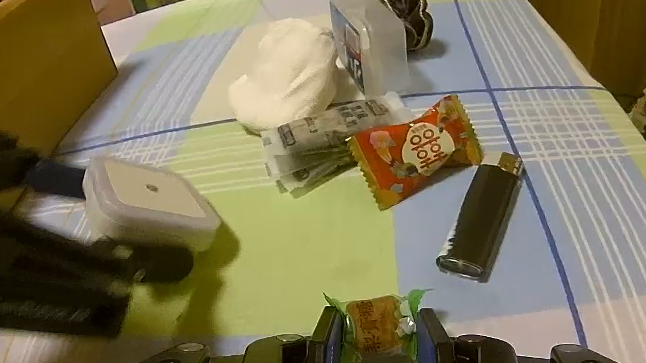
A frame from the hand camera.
> If y coordinates were measured upward from the bottom edge of the photo, which of the black lighter or the green-wrapped candy near (376, 328) would have the larger y?
The black lighter.
> At a constant speed, which of the black lighter or the green-wrapped candy near (376, 328) would the camera reach sooner if heading straight for it?
The green-wrapped candy.
> To slide the open cardboard box near (15, 68) toward the centre of the photo, which side of it should you push on, left or right?
Left.
> In the camera view, does sliding the green-wrapped candy near (376, 328) away from the black lighter mean moving it left or right?
Left.
> Would moving the green-wrapped candy near (376, 328) a bit to the right, as the camera sees it, bring it sideways closer to the black lighter?
Yes.
